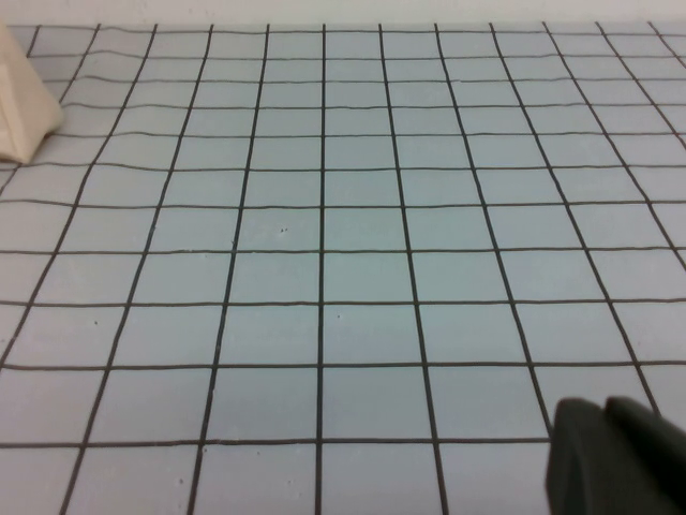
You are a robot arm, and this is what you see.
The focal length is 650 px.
What's the distance to the surface at (411, 344) from the camera position?
Answer: 15.0 inches
I'd like the distance from the camera to the surface at (515, 24).
Answer: 28.6 inches
Which is the more faraway one, the surface at (235, 368) or the surface at (151, 489)?
Answer: the surface at (235, 368)
